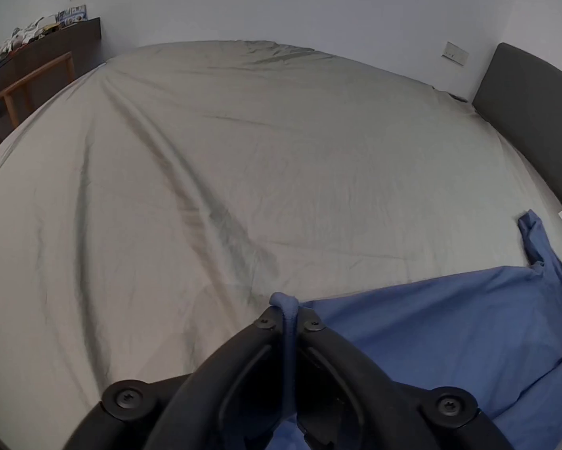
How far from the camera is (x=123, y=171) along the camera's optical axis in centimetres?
24.2

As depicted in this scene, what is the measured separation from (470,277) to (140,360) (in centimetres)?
32.8

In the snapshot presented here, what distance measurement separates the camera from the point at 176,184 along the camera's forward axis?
239 mm

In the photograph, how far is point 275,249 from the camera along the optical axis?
0.21 m

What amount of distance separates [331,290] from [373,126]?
362 mm

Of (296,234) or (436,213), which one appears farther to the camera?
(436,213)

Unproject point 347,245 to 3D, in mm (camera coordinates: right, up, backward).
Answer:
(66, -21, -219)

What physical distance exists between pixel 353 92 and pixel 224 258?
561mm

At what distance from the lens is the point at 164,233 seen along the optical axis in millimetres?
200

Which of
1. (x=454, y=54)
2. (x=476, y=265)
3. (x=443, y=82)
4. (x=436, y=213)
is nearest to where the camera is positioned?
(x=476, y=265)

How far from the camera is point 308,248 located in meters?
0.21

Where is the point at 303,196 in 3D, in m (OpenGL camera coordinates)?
(0.026, 0.032, -0.252)

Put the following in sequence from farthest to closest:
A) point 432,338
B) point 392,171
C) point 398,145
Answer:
1. point 398,145
2. point 392,171
3. point 432,338

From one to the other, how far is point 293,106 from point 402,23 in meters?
0.98

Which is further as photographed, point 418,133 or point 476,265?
point 418,133

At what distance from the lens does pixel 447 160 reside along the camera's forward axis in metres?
0.37

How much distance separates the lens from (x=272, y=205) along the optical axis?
9.40 inches

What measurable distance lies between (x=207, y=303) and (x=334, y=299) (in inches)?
4.09

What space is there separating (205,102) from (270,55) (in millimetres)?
509

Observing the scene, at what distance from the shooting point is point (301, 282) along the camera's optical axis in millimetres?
190

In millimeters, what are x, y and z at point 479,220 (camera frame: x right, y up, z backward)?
(322, 1, -273)

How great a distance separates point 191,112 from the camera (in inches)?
13.66

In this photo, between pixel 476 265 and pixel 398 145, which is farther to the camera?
pixel 398 145
